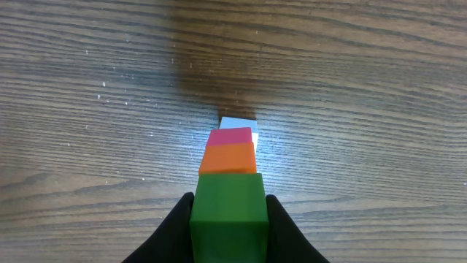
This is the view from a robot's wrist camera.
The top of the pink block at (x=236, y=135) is 0.05 metres above the tabletop.
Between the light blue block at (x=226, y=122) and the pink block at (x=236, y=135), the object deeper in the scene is the light blue block.
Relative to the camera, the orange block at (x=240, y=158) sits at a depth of 0.11 metres.
